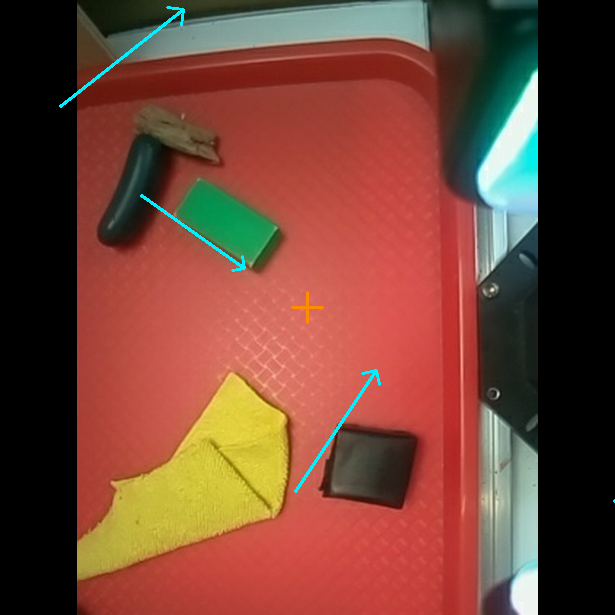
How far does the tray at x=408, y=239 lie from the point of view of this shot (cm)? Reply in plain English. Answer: About 29.3 cm.
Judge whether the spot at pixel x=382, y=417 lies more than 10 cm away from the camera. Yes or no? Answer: Yes
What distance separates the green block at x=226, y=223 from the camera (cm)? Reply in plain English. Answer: Somewhere near 30.3 cm.
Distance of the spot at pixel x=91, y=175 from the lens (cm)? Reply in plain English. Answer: About 33.2 cm from the camera.
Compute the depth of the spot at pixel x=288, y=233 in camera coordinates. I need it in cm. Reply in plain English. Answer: The depth is 30.6 cm.
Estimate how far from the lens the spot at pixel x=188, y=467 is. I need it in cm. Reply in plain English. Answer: Maybe 28.6 cm.
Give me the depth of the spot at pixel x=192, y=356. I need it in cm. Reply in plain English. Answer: Close to 30.2 cm.
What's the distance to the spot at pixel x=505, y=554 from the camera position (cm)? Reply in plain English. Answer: 26.0 cm or so.
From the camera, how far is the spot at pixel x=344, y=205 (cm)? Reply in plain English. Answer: About 30.3 cm.
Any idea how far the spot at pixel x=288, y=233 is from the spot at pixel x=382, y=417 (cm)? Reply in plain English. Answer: About 12.6 cm.
